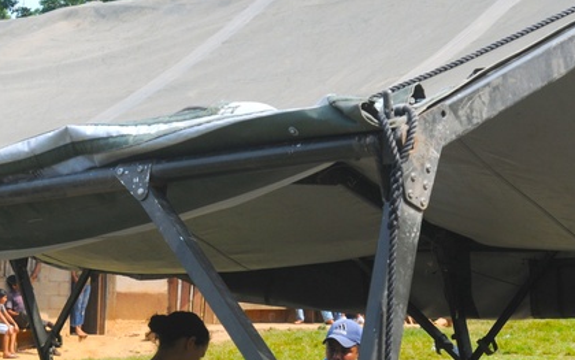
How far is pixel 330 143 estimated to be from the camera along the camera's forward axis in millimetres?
3077

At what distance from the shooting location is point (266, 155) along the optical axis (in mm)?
3186

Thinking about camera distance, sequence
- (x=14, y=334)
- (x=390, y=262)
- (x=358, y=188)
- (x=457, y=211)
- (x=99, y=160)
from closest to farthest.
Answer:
(x=390, y=262), (x=99, y=160), (x=358, y=188), (x=457, y=211), (x=14, y=334)

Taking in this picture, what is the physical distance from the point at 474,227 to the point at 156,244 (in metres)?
1.38

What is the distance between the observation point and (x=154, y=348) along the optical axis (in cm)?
1878

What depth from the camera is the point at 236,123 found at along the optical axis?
126 inches

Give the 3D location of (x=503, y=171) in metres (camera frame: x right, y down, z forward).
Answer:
(0.77, -0.03, 4.73)

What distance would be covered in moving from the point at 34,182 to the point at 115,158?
29 centimetres

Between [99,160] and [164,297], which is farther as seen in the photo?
[164,297]

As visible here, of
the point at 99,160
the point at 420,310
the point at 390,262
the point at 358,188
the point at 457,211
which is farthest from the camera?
the point at 420,310

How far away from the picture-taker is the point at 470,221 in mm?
5496

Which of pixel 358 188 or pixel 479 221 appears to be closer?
pixel 358 188

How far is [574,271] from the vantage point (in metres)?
6.19

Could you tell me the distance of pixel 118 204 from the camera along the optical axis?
12.2 feet

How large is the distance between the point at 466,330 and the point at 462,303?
0.76 ft

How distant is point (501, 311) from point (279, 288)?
1119mm

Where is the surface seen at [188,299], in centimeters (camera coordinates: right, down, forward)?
(-156, 188, 2078)

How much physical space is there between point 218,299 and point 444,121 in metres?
0.70

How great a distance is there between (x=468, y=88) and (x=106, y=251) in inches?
133

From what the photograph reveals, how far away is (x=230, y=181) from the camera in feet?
11.8

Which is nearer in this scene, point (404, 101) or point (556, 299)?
point (404, 101)

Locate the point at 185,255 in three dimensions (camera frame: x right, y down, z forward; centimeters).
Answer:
(-26, 19, 333)

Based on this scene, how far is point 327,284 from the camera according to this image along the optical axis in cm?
655
